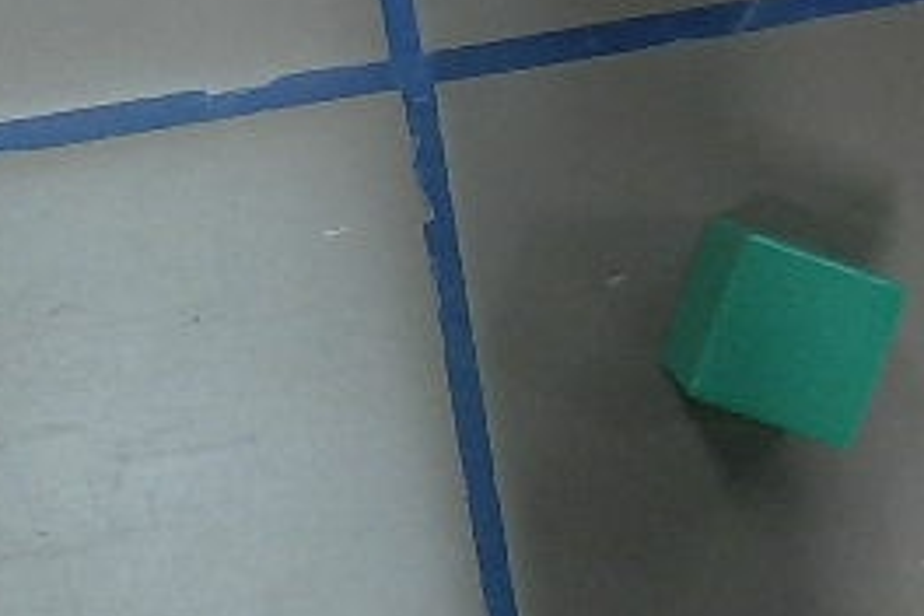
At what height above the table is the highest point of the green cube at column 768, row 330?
2.0 inches.
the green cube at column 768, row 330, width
2.3 inches.
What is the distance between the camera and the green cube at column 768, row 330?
17.7 inches.
